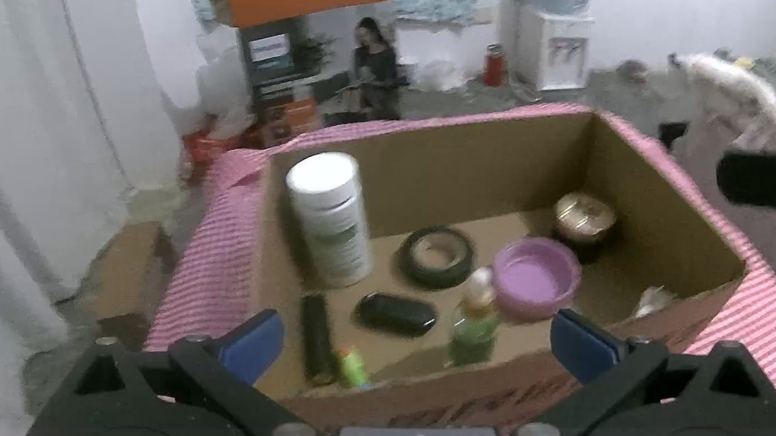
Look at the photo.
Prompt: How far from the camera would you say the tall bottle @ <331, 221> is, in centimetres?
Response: 30.2 centimetres

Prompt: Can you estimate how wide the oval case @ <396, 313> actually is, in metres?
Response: 0.029 metres

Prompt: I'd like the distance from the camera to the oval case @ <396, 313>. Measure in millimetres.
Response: 309 millimetres

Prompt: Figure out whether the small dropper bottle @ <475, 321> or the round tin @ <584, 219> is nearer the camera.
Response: the small dropper bottle

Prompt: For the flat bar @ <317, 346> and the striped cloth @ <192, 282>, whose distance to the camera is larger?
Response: the striped cloth

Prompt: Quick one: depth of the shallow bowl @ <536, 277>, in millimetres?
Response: 341 millimetres

